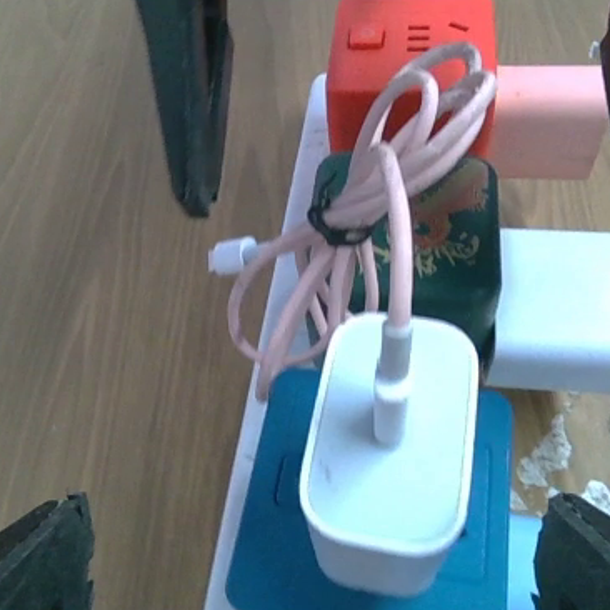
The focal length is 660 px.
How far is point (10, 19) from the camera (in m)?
0.45
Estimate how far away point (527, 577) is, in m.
0.15
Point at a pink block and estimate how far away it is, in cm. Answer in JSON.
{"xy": [550, 110], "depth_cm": 23.4}
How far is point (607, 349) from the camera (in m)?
0.19
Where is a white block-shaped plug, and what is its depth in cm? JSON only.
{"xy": [384, 502], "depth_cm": 10.4}
